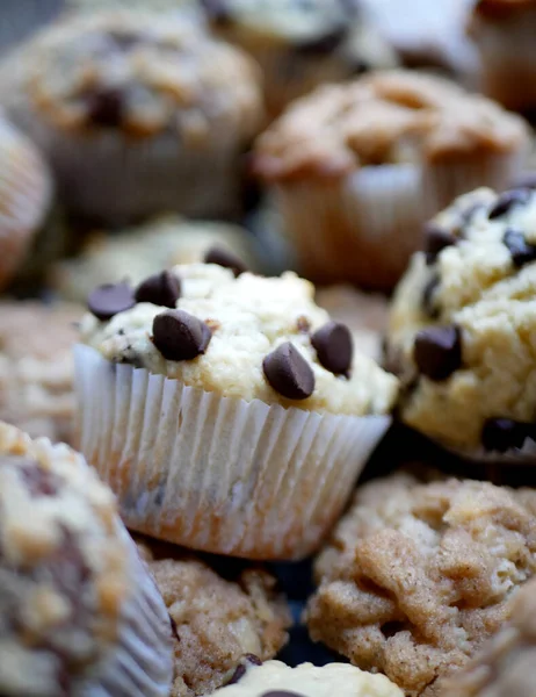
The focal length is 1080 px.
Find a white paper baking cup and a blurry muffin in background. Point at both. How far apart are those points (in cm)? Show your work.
White paper baking cup: at (217, 461), depth ~ 19.3 cm
Blurry muffin in background: at (379, 167), depth ~ 26.1 cm
Offset across the image ~ 7.3 cm
Depth offset = 26.1 - 19.3 = 6.8 cm
Total distance = sqrt(offset across the image**2 + depth offset**2) = sqrt(7.3**2 + 6.8**2) = 10.0 cm
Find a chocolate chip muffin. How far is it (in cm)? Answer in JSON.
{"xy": [227, 409], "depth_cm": 18.7}
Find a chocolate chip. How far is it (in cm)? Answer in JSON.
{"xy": [180, 335], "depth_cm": 18.6}
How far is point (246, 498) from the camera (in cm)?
19.6
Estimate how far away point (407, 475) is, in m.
0.22
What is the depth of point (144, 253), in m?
0.29
